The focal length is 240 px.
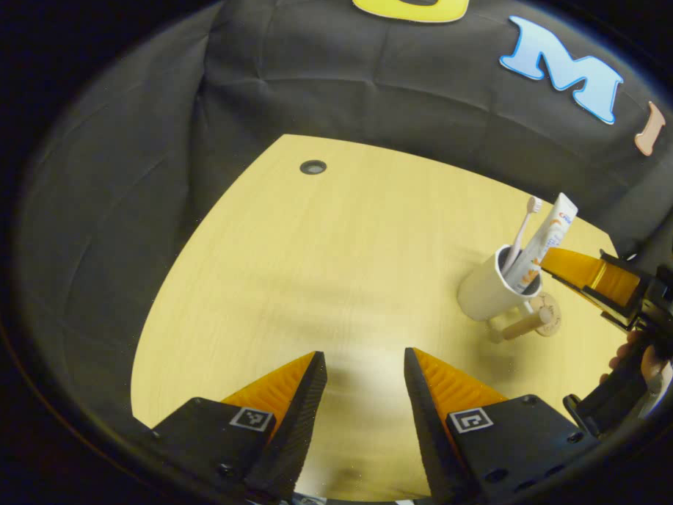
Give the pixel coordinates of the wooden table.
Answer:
(333, 243)

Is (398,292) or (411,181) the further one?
(411,181)

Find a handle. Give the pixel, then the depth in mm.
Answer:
(522, 326), 227 mm

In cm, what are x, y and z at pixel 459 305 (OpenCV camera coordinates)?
(18.6, 9.3, 31.3)

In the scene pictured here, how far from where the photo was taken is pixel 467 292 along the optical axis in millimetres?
299

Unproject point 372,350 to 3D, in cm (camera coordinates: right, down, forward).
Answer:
(4.3, 14.0, 26.9)

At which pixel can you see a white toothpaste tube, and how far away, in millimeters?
(548,239), 193 millimeters

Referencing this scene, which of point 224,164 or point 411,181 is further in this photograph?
point 224,164

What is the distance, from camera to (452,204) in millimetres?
459

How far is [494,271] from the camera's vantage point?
0.242 m

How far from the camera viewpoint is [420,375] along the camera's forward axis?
4.19 inches

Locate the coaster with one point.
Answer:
(550, 315)

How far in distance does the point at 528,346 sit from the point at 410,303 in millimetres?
237

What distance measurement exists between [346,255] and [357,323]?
4.77 inches

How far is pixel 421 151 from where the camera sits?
592mm

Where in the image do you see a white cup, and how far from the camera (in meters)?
[489, 293], 0.254 meters

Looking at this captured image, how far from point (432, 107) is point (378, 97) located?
0.150 metres

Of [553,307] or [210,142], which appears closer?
[553,307]

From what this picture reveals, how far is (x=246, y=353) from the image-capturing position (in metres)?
0.264

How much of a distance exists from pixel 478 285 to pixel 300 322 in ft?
0.805

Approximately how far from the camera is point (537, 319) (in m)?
0.199

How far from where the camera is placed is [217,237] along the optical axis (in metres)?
0.374
